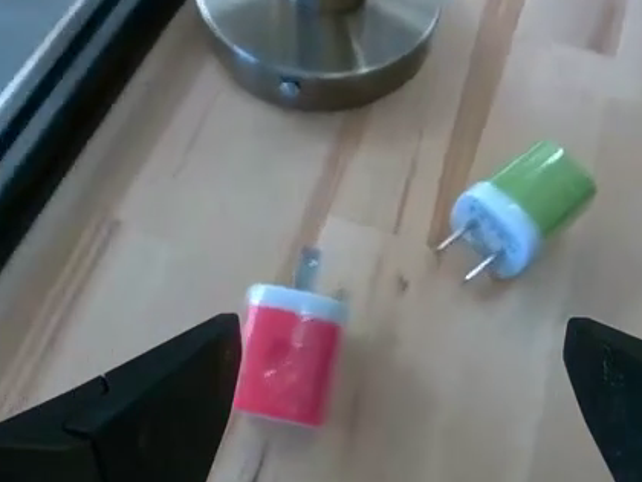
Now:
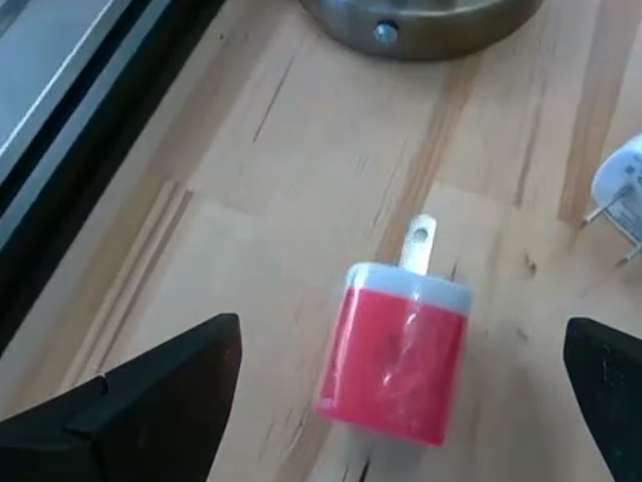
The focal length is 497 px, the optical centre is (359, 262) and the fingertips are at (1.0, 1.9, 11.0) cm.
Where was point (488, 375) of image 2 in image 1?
[369, 372]
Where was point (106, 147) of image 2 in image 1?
[36, 186]
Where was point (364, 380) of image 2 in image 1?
[258, 377]
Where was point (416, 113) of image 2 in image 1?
[315, 155]
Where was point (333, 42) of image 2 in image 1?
[246, 92]
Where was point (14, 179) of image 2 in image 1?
out of view
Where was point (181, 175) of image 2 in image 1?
[108, 206]
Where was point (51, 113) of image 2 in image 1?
out of view
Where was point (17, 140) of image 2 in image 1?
out of view
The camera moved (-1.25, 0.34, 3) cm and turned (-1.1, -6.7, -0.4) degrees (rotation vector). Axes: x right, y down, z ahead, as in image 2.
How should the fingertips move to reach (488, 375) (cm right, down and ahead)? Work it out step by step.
Same point in image 1: (369, 372)
Lens distortion: small
Corrected for the turn = (369, 372) rotated by (1.1, 6.7, 0.4) degrees = (427, 363)
Parallax in x = 427 − 488 = -61 px
Pixels from centre = 427 − 359 = 68 px
Depth = (focal length × move right − pixels from centre × move ahead) ÷ parallax = (497 × (-1.25) − 68 × 3) ÷ (-61) = (-621.25 − 204) ÷ (-61) = -825.25 ÷ (-61) = 13.5 cm
Right of the camera = (x − centre x) × depth ÷ focal length = (488 − 359) × 13.5 ÷ 497 = 3.5 cm
Down from the camera = (y − centre y) × depth ÷ focal length = (375 − 262) × 13.5 ÷ 497 = 3.1 cm
Offset = (right, down, depth) − fingertips = (3.5, 3.1, 13.5) − (1.0, 1.9, 11.0) = (2.5, 1.2, 2.5) cm
Between the fingers? no
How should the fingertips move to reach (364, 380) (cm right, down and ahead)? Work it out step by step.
Same point in image 1: (258, 377)
Lens distortion: small
Corrected for the turn = (258, 377) rotated by (1.1, 6.7, 0.4) degrees = (317, 365)
Parallax in x = 317 − 364 = -47 px
Pixels from centre = 317 − 359 = -42 px
Depth = (focal length × move right − pixels from centre × move ahead) ÷ parallax = (497 × (-1.25) − (-42) × 3) ÷ (-47) = (-621.25 − (-126)) ÷ (-47) = -495.25 ÷ (-47) = 10.5 cm
Right of the camera = (x − centre x) × depth ÷ focal length = (364 − 359) × 10.5 ÷ 497 = 0.1 cm
Down from the camera = (y − centre y) × depth ÷ focal length = (380 − 262) × 10.5 ÷ 497 = 2.5 cm
Offset = (right, down, depth) − fingertips = (0.1, 2.5, 10.5) − (1.0, 1.9, 11.0) = (-0.9, 0.6, -0.5) cm
Between the fingers? yes
